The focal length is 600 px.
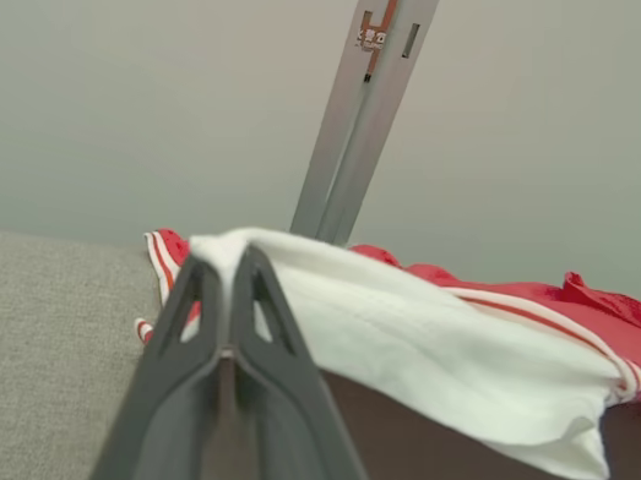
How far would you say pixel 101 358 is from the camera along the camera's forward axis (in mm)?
258

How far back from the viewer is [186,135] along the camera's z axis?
615 millimetres

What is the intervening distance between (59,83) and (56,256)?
30.5cm

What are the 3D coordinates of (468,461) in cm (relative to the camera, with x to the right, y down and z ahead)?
(6.4, 9.7, 27.6)

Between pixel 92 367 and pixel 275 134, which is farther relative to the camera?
pixel 275 134

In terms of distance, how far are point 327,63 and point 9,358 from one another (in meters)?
0.462

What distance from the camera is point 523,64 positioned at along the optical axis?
667mm

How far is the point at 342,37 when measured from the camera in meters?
0.604

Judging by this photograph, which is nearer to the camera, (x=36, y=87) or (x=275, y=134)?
(x=36, y=87)

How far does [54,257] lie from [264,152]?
1.158 feet

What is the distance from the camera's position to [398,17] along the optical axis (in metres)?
0.610

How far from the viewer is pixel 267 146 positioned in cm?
64.4

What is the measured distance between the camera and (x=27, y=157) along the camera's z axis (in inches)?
23.03

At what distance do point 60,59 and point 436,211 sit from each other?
45.1cm

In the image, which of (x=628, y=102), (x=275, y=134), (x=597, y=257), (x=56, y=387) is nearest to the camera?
(x=56, y=387)

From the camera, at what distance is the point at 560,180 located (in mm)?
751

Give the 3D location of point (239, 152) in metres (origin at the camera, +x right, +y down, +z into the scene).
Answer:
(-0.087, -0.095, 0.639)

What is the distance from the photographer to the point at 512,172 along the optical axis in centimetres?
73.1

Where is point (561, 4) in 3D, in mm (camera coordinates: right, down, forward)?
(239, -237, 642)

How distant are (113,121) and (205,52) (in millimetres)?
119

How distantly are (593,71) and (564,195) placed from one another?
0.146 meters

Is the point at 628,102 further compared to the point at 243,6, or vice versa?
the point at 628,102

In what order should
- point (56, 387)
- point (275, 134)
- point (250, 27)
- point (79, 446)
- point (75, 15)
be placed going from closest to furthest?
1. point (79, 446)
2. point (56, 387)
3. point (75, 15)
4. point (250, 27)
5. point (275, 134)
